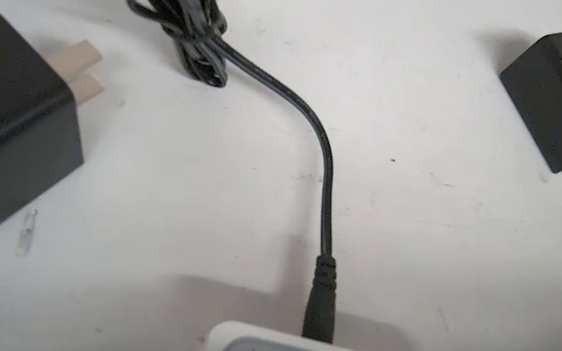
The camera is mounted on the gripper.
Query: Let me know the depth of the spot at pixel [185, 311].
Result: ~11.8 centimetres
Query: Is the distance from the camera to the spot at pixel [44, 184] smaller than the distance from the camera to the spot at pixel [444, 324]? (Y/N)
Result: Y
Query: Is the camera more than 10 centimetres away from the spot at pixel [383, 247]? (Y/N)
Result: Y
Query: What's the distance to the spot at pixel [152, 220] from the camera position?
Result: ~12.6 centimetres
Query: Report the depth value at the spot at pixel [195, 253].
Result: ~12.6 centimetres
Query: At what distance from the camera does the spot at pixel [90, 330] appear?
Result: ~10.9 centimetres
Query: Distance from the spot at pixel [152, 220] to the spot at pixel [44, 184]?
Result: ~2.9 centimetres
